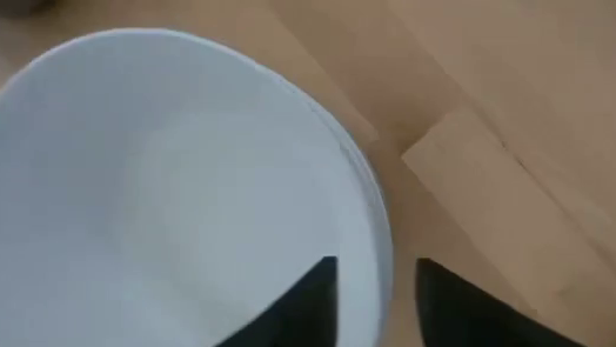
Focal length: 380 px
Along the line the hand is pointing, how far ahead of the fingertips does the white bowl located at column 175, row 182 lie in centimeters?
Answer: 5.4 centimetres or so.
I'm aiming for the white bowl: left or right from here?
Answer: Left, judging by the image.
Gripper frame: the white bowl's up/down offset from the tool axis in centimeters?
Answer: Moving 1.2 centimetres up aligns it.
